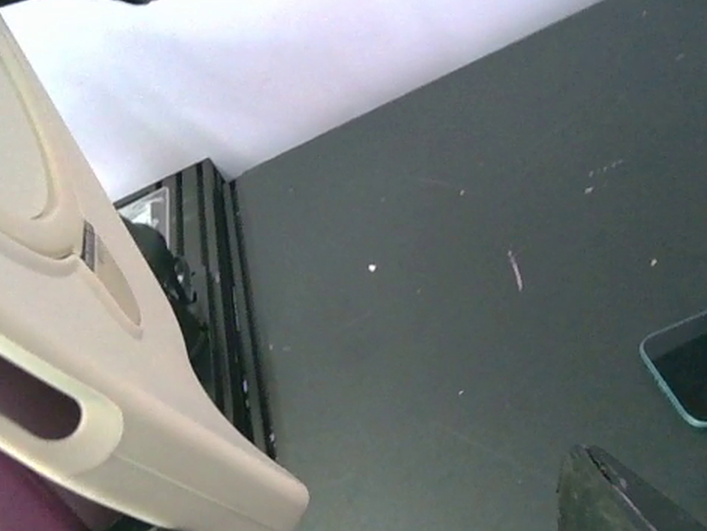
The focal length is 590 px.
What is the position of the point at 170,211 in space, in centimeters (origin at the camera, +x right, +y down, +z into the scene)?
(-22.2, -6.6, 73.0)

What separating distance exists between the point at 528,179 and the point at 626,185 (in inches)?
3.38

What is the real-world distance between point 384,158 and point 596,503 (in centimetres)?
58.3

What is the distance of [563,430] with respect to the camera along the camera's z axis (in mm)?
374

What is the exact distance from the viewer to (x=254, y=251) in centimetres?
62.2

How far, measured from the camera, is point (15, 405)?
2.47 inches

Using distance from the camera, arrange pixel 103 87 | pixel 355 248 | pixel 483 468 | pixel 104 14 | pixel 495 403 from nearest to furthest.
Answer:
pixel 483 468, pixel 495 403, pixel 355 248, pixel 104 14, pixel 103 87

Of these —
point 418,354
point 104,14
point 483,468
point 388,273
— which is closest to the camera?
point 483,468

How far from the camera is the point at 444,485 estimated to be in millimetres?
382

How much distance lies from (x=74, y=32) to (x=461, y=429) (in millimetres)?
583

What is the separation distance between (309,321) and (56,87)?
0.42m

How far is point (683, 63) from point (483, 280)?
12.14 inches

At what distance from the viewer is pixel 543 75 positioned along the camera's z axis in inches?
24.76

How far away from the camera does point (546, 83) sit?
2.023 ft

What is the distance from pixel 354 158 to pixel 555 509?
431mm

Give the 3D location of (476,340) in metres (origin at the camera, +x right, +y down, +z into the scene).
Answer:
(0.094, 0.057, 0.445)

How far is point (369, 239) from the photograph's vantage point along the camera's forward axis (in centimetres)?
56.6

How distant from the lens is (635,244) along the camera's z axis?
0.44 m

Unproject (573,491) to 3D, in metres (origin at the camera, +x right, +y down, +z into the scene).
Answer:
(0.033, 0.034, 0.087)

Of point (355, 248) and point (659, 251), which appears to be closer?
point (659, 251)

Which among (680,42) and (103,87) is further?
(103,87)

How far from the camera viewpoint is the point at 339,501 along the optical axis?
0.40 metres
